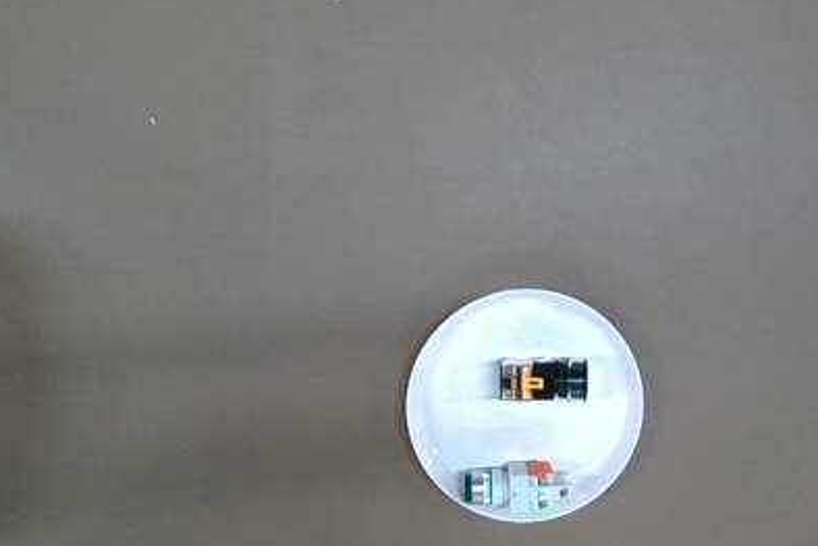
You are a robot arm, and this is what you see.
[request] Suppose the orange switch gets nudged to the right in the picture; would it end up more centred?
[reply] no
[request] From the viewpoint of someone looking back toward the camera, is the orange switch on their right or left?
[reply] left
